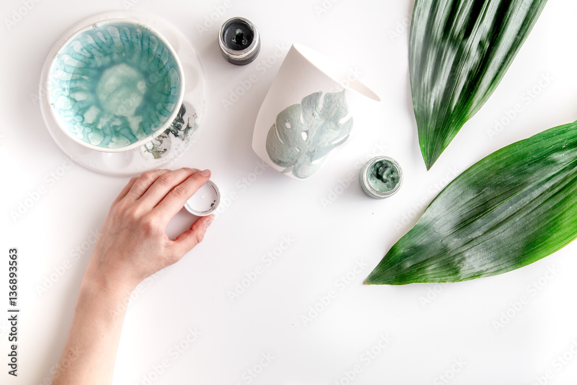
Q1. I'd like to know the distance between the jar of green paint located at x=381, y=177 and the white saucer located at x=164, y=140.
A1. about 218 mm

Q2. The white saucer located at x=164, y=140 width?
A2. about 164 mm

Q3. What distance separates the white saucer located at x=164, y=140 from the camera?
A3. about 412 mm

Q4. How far should the jaws open to grab the jar of green paint located at x=381, y=177?
A4. about 41 mm

Q5. How broad is the open paint jar located at x=239, y=41?
A5. about 40 mm

